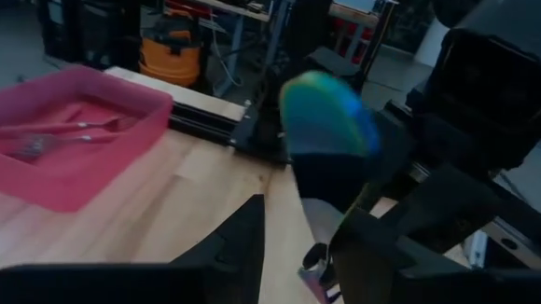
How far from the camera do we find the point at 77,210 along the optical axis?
35.7 centimetres

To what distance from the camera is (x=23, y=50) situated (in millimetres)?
2425

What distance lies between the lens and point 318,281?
0.428 ft

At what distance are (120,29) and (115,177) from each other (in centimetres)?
243.8

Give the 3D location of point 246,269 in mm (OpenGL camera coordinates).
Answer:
(-5, -25, -64)

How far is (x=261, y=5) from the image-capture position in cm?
236.1

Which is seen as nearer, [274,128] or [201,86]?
[274,128]

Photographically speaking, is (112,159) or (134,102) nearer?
(112,159)

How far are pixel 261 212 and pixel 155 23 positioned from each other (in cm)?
261.7

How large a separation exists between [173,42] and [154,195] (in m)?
2.087

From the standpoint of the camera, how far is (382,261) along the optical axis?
2.53 inches

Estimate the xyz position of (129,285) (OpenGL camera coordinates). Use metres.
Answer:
(-0.017, -0.016, -0.035)

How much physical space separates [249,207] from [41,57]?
3.047m

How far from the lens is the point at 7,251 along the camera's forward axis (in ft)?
0.971

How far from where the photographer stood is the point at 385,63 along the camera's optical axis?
14.482 ft

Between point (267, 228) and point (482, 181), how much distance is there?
303 millimetres

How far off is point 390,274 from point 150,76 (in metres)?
2.538

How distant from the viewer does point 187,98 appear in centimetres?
67.1

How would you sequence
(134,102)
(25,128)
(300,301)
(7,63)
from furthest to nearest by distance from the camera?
(7,63)
(134,102)
(25,128)
(300,301)

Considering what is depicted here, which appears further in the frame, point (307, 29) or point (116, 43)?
point (116, 43)

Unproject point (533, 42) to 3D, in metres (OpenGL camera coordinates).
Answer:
(0.098, 0.041, -0.112)

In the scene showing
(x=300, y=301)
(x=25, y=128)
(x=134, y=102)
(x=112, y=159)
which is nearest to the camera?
(x=300, y=301)

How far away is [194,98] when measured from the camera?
680mm
